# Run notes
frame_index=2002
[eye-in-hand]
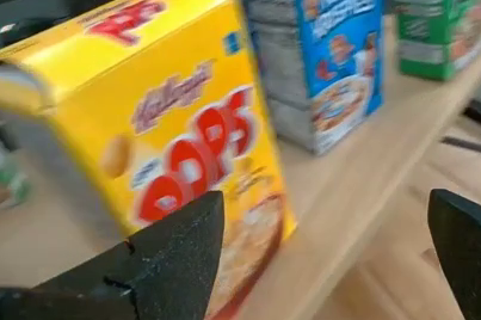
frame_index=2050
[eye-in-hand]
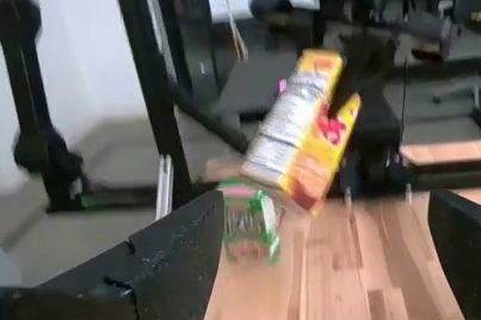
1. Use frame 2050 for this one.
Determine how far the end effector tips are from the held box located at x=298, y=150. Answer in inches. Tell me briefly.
7.7 in from the fingertips.
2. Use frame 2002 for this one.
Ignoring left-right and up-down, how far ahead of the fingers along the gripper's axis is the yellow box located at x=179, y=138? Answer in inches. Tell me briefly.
The yellow box located at x=179, y=138 is 0.9 in ahead.
